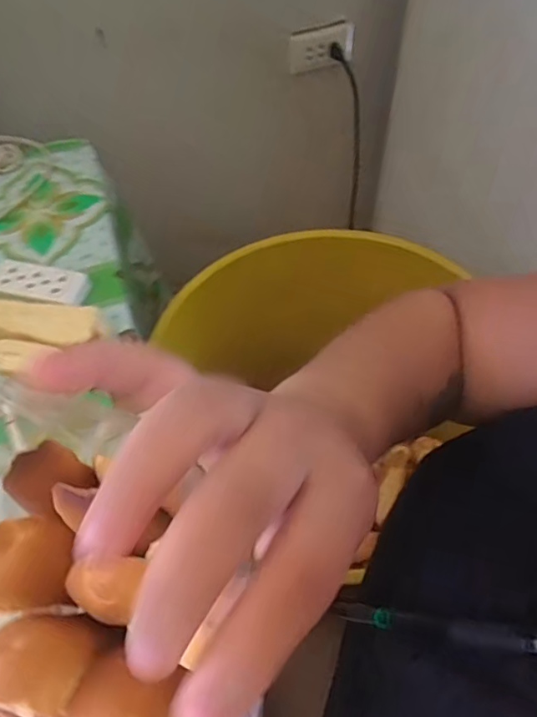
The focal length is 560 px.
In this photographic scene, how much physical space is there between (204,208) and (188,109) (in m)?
0.268

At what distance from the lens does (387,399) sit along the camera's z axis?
25.8 centimetres

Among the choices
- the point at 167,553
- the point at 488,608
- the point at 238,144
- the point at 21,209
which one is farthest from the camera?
the point at 238,144

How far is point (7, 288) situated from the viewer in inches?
22.93

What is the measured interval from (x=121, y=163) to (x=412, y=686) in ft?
4.099

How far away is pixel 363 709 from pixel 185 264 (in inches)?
53.05

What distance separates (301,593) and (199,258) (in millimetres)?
1398

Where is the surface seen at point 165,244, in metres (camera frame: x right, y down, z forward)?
(-0.266, -0.295, 1.434)

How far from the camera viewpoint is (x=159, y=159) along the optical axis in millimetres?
1236

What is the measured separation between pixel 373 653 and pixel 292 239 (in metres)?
0.581

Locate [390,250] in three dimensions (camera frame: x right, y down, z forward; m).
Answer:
(0.161, -0.142, 0.737)

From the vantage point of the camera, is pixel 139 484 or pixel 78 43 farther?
pixel 78 43

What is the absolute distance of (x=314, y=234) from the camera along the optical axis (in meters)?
0.739

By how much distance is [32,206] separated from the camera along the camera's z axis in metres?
0.674

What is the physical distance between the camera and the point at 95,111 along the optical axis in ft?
3.835

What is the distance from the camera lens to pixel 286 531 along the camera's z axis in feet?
0.442

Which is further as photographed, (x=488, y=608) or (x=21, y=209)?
(x=21, y=209)

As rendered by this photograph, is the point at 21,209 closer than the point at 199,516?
No

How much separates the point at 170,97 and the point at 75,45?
19.2 centimetres

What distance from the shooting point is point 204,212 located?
1.349 meters

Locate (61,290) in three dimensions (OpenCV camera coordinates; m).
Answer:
(-0.215, -0.070, 0.573)

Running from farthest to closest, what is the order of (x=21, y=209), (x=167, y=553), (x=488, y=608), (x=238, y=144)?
(x=238, y=144) → (x=21, y=209) → (x=488, y=608) → (x=167, y=553)

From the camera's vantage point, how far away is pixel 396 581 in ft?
0.861
